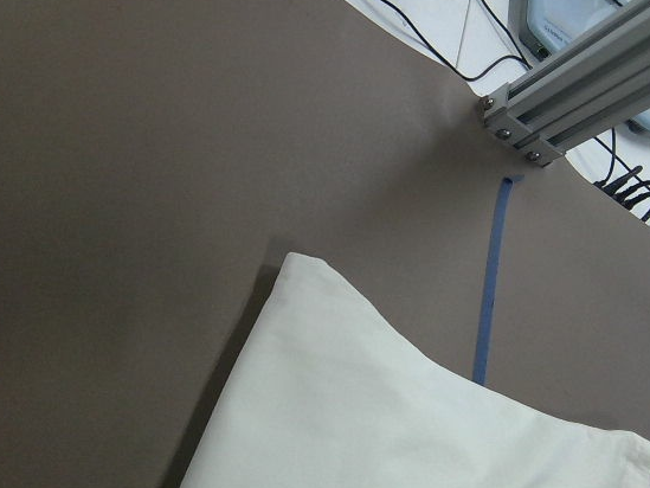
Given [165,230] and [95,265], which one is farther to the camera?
[165,230]

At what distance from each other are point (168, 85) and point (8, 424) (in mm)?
176

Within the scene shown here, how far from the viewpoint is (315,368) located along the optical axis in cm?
28.1

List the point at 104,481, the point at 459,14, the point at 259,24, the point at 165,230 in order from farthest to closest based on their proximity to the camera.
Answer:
the point at 459,14, the point at 259,24, the point at 165,230, the point at 104,481

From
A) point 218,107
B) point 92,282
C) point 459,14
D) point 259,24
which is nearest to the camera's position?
point 92,282

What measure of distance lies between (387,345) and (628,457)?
0.682 feet

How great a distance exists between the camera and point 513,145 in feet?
1.374

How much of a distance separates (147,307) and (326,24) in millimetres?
226

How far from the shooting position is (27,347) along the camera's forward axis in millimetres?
220

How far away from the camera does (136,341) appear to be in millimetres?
241

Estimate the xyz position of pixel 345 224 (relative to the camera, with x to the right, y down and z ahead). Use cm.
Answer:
(1.2, -1.1, 32.1)

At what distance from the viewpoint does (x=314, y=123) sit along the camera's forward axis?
0.333 m

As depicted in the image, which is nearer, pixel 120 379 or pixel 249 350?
pixel 120 379

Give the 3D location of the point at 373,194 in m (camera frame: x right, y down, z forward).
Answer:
(0.030, -0.030, 0.340)

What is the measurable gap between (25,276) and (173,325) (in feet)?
0.210

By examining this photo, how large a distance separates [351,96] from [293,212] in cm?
10.0

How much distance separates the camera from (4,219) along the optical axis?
22.9 cm

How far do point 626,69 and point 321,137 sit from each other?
0.194 metres

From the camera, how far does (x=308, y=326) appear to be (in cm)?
28.6

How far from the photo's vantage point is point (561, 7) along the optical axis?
0.738 m

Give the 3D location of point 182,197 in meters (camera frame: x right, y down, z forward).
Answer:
(-0.071, -0.023, 0.274)

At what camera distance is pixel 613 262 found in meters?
0.451

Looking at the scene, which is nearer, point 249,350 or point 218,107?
point 249,350
